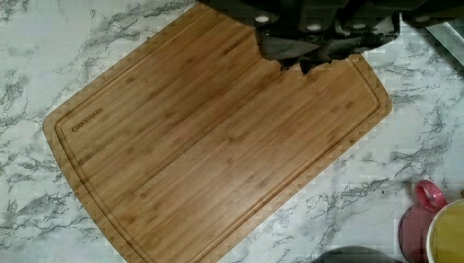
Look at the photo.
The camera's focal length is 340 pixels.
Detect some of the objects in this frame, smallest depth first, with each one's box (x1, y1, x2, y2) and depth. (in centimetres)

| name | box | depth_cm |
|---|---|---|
| red mug | [398, 180, 448, 263] | 43.2 |
| wooden cutting board | [44, 4, 391, 263] | 45.4 |

